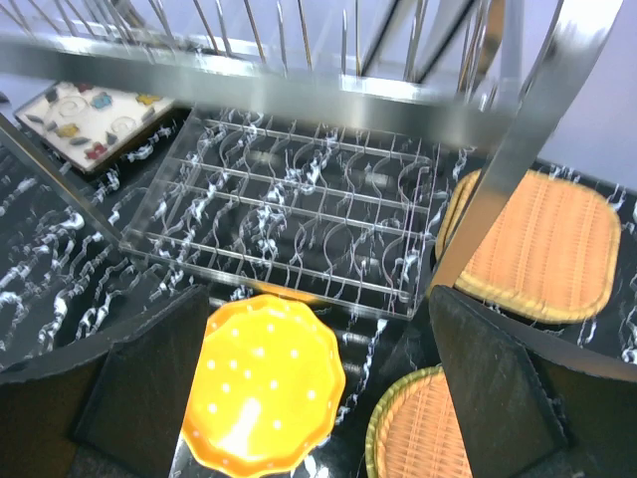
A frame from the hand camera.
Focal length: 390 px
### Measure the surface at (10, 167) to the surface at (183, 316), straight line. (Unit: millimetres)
I get 720 mm.

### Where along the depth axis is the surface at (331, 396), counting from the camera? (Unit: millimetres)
The surface at (331, 396) sits about 422 mm away.

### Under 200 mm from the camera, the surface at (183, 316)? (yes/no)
Yes

